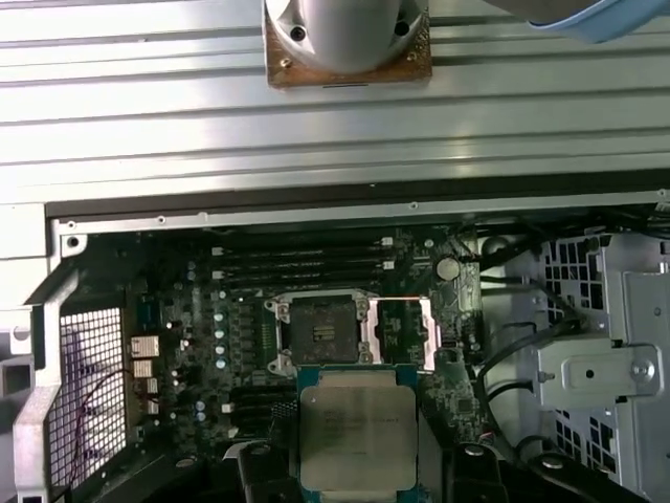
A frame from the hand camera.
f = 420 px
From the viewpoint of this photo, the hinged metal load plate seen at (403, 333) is 37 cm away.
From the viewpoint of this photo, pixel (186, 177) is 40 cm away.
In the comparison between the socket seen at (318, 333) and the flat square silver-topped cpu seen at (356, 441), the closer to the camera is the flat square silver-topped cpu.
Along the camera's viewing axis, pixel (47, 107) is 40 cm out.
